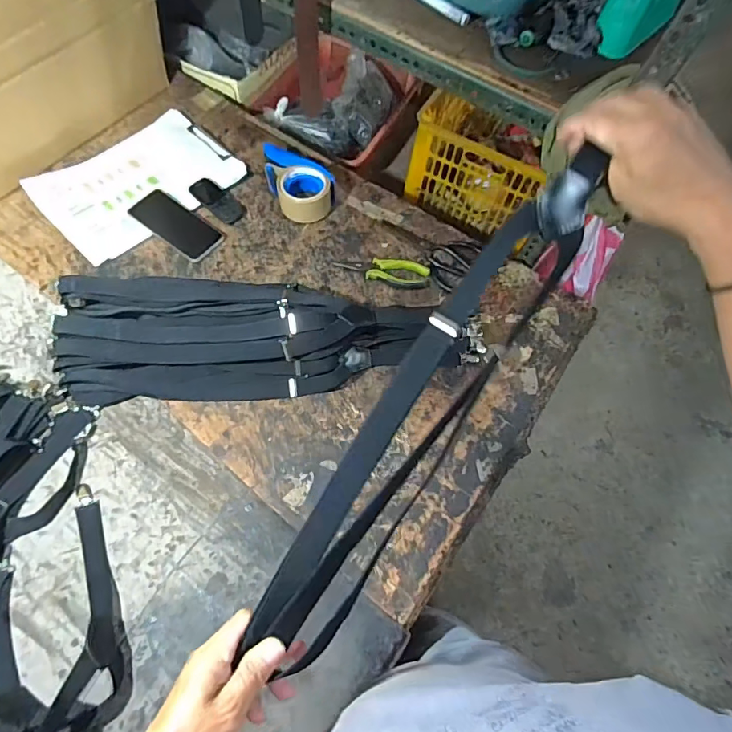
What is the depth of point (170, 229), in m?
0.836
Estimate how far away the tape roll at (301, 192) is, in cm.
87.1
